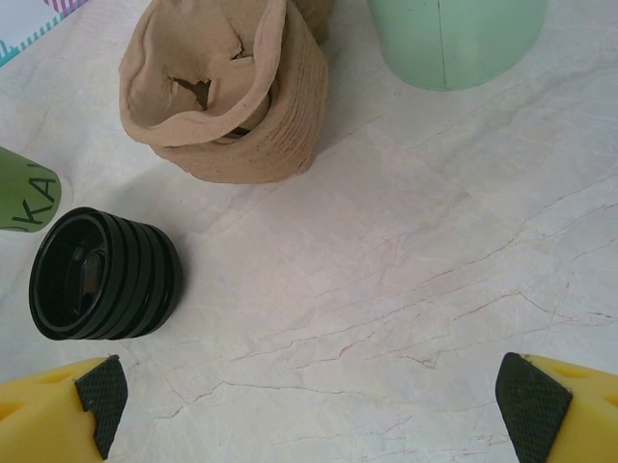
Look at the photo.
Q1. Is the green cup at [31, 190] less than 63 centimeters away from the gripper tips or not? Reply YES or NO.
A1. YES

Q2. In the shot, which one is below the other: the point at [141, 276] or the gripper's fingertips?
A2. the gripper's fingertips

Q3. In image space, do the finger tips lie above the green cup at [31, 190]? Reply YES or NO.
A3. NO

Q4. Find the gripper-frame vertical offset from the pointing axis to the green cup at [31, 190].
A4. down by 4.3 centimeters

